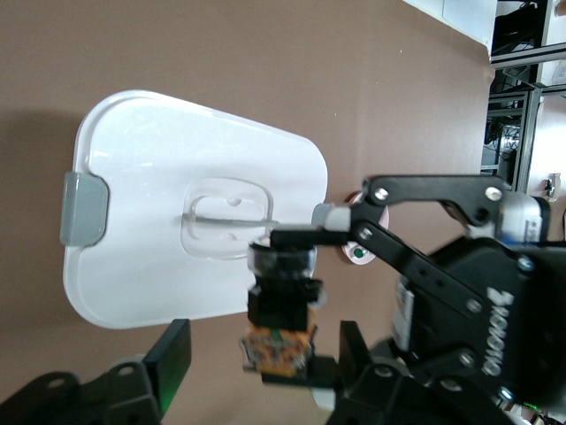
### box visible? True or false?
True

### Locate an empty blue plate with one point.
I can't find the empty blue plate in this picture.

